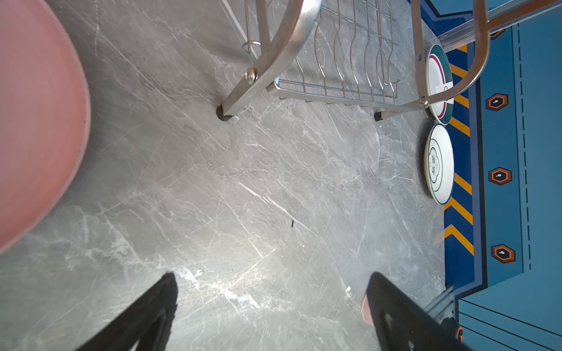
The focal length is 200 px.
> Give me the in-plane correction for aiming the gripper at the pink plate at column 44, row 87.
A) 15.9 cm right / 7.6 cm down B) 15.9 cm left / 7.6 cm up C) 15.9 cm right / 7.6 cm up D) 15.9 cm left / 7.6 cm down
B
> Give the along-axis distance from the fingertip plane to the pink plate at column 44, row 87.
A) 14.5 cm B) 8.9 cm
B
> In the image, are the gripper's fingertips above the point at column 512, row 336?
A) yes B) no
A
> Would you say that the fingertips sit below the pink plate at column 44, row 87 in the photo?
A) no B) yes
B
